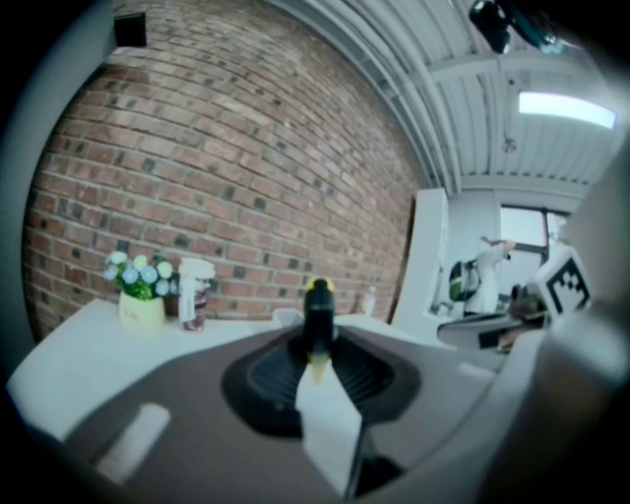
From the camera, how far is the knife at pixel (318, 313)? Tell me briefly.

Relative to the camera, the knife at pixel (318, 313) sits at a depth of 7.4 centimeters.

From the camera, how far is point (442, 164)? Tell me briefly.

Relative to the camera, point (442, 164) sits at a depth of 132.6 centimeters.

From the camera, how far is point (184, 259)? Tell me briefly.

Relative to the camera, point (184, 259) sits at a depth of 29.3 centimeters.

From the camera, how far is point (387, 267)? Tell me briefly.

Relative to the camera, point (387, 267) sits at a depth of 108.3 centimeters.

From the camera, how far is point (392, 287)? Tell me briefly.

Relative to the camera, point (392, 287) sits at a depth of 121.0 centimeters.

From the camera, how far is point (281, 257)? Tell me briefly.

Relative to the camera, point (281, 257) sits at a depth of 53.2 centimeters.

